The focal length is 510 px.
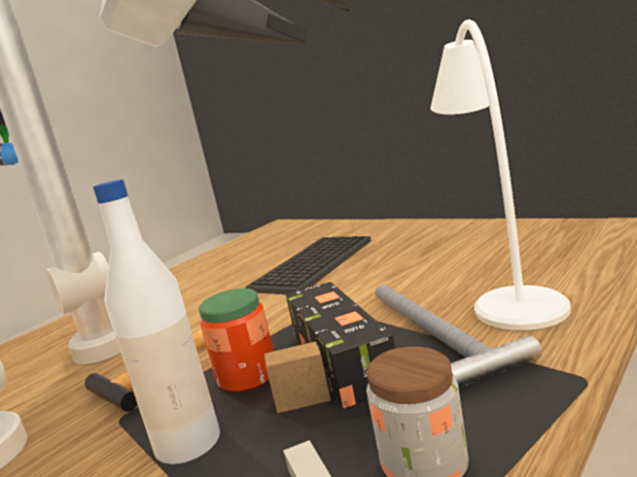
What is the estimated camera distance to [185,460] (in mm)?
526

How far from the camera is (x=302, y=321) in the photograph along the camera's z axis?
26.27 inches

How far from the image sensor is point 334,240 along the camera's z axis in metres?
1.171

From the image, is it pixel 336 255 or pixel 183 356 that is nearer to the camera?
pixel 183 356

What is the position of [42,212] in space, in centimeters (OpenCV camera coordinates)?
(-42.9, -4.1, 75.2)

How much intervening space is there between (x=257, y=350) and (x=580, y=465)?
0.353m

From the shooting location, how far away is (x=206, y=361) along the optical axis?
74.1 cm

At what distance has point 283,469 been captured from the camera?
0.491 meters

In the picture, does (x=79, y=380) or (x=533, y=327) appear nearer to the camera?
(x=533, y=327)

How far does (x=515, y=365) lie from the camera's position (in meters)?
0.584

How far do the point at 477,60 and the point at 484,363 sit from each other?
445 millimetres

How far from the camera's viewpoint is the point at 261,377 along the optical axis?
63.9 cm

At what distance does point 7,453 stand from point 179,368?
0.267 m

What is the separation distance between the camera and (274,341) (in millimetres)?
763

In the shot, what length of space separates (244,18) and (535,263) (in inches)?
29.25

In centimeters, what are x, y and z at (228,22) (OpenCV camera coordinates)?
(-4.6, -10.9, 25.3)

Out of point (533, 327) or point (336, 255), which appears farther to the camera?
point (336, 255)
